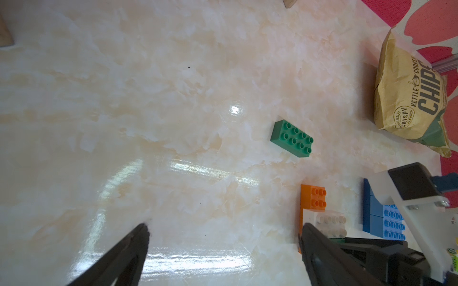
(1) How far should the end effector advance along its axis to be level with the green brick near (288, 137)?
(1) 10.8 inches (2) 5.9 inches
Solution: 2
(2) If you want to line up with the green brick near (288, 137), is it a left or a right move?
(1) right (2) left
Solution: 1
